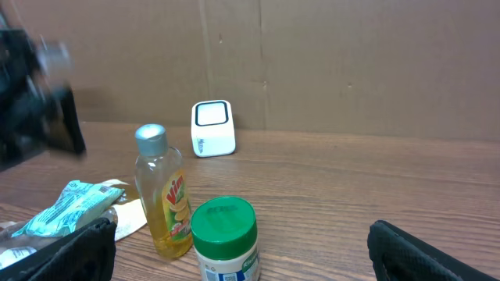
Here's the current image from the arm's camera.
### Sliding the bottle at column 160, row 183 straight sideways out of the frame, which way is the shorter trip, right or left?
Left.

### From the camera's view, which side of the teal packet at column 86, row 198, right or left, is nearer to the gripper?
Right.

